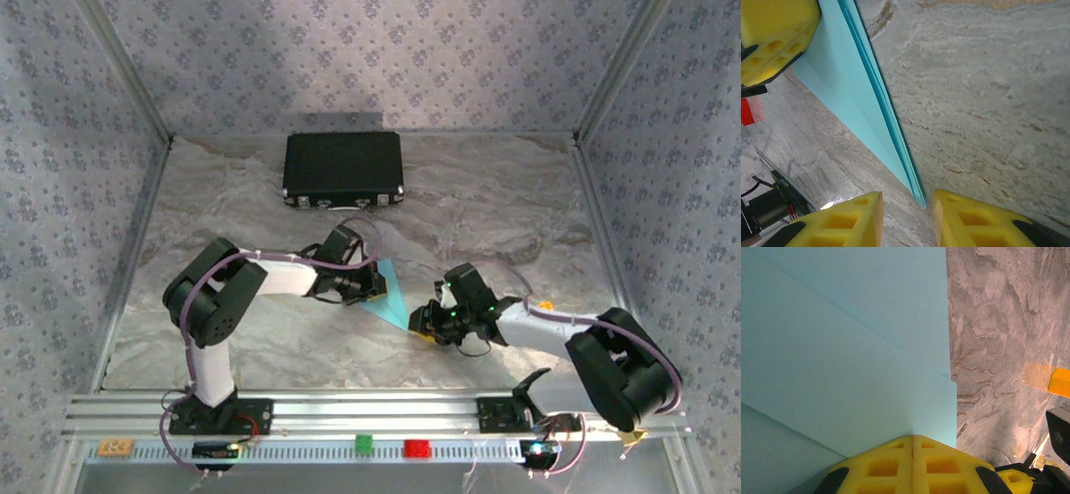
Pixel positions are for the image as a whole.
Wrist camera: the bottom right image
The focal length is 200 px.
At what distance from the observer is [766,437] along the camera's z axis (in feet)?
0.164

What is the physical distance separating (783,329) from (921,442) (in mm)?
63

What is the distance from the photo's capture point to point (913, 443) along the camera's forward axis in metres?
0.080

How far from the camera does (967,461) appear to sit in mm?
67

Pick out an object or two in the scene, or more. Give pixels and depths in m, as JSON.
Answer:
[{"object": "creased sheet", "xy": [844, 349], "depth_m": 0.058}]

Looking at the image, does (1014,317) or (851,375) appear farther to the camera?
(1014,317)

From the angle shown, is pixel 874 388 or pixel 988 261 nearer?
pixel 874 388

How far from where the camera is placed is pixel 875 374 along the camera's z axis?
0.225 ft

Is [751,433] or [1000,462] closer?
[751,433]

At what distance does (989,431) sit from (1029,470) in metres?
0.053

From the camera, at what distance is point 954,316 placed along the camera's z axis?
9.1 cm

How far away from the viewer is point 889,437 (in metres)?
0.081

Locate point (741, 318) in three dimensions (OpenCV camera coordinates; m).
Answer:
(-0.034, -0.011, 0.040)

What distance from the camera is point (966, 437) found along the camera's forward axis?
0.467 ft

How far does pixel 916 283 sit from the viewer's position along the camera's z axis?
7.0cm

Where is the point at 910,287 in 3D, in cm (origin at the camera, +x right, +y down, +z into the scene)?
(0.1, -2.8, 6.9)

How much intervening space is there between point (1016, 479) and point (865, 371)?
182 millimetres

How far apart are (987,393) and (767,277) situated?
14.0cm
